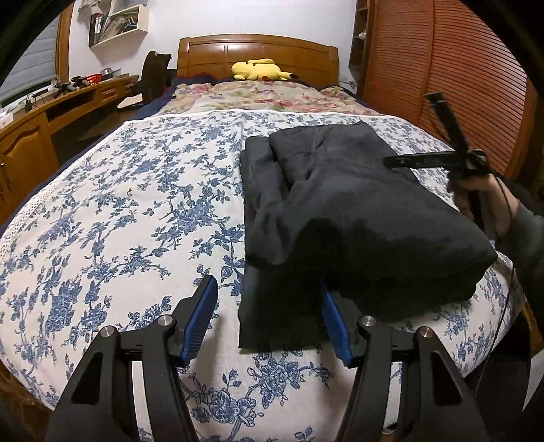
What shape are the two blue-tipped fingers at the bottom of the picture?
They are long and slender, narrowing to rounded tips that lean away from each other.

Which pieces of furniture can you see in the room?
Bed, desk, chair, wardrobe, wall shelf

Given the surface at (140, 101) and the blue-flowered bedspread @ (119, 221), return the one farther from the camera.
The surface at (140, 101).

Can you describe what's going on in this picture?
This is a bedroom where a rumpled black piece of cloth lies on a bed covered in white fabric with blue flowers. Two dark gripper fingers with blue tips reach in from the bottom, and a hand on the right holds a black device over the bed. A wooden headboard, a cluttered desk and a slatted wooden wardrobe are in the background.

